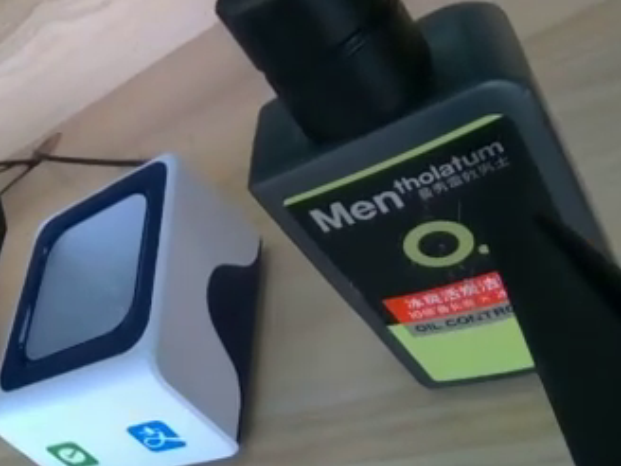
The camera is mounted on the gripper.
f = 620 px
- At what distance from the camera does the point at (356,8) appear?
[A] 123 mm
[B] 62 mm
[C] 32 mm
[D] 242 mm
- [A]
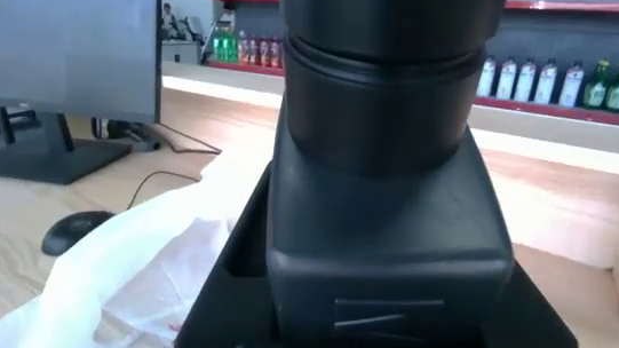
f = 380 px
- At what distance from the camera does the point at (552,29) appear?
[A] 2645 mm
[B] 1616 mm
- [B]
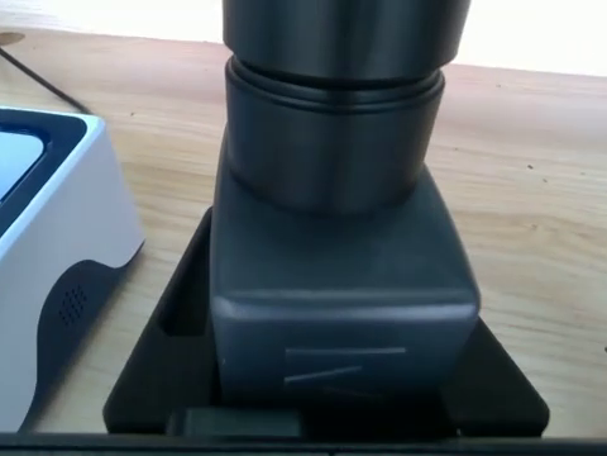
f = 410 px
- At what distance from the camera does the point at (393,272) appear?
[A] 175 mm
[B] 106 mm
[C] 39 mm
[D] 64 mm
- [D]
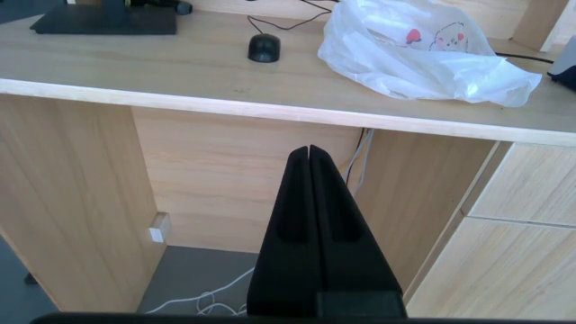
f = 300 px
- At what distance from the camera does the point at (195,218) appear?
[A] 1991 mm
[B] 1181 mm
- [B]
